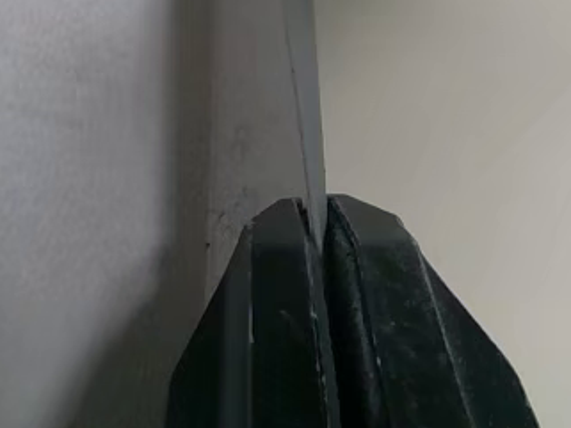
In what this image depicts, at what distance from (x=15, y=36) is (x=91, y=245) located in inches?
1.48

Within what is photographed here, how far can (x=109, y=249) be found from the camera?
0.104 metres

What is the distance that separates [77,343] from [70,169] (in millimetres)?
27

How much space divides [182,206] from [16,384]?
0.127ft

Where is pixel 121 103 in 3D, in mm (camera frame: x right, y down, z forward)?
(-27, -18, 116)

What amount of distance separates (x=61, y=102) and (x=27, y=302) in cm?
3.4

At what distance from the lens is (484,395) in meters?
0.065

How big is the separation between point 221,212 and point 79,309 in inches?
1.15

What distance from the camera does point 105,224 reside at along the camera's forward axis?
0.105 meters

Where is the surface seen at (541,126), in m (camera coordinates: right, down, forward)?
(0.051, -0.018, 0.143)

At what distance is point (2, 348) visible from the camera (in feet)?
0.293

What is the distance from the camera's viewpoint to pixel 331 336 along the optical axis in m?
0.076

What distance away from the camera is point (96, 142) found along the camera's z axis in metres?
0.110

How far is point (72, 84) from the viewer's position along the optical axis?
0.367ft

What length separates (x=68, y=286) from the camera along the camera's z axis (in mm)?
98

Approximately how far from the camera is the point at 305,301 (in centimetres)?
7.1

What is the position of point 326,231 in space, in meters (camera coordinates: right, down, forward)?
(0.005, 0.002, 0.089)
